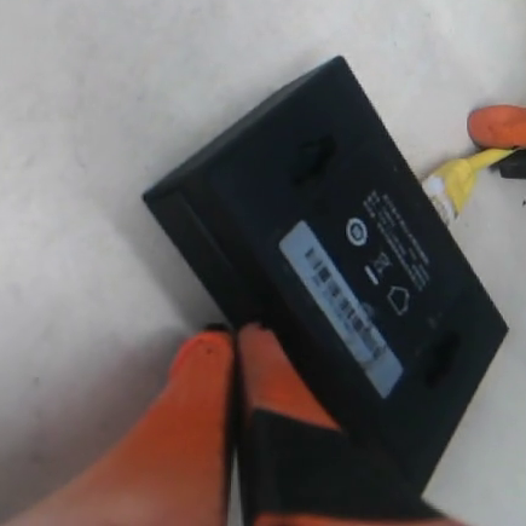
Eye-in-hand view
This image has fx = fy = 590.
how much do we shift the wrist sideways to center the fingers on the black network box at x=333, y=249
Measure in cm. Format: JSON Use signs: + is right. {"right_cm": 1.8}
